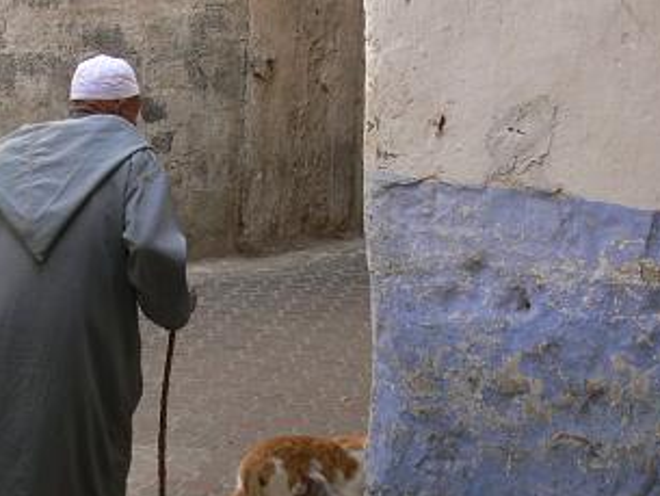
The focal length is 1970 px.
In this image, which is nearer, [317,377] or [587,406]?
[587,406]

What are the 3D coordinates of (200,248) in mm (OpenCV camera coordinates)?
(-755, 0, 11451)

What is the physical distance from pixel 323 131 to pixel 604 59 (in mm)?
7058

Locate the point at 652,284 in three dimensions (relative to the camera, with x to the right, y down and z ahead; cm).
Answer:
(85, 10, 526)

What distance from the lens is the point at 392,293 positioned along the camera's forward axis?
5.57 metres

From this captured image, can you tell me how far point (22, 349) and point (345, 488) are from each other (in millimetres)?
1204

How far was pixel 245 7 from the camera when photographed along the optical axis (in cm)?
1166

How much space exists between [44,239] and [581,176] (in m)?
1.49

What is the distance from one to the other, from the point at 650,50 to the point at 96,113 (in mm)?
1627

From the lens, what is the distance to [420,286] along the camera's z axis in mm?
5542

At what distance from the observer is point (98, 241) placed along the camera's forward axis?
18.3ft

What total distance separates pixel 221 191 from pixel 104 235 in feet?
19.7

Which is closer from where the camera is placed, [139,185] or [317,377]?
[139,185]

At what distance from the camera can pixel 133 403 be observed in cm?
577

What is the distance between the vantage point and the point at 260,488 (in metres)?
6.12

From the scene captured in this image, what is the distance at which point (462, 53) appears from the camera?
543cm

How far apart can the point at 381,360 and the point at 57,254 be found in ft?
3.19

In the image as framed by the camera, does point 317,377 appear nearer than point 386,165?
No

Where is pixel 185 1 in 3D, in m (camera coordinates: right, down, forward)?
(-0.83, -1.40, 11.27)

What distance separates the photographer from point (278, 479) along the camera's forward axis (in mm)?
6116

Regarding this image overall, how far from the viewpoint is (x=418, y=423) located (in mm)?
5585
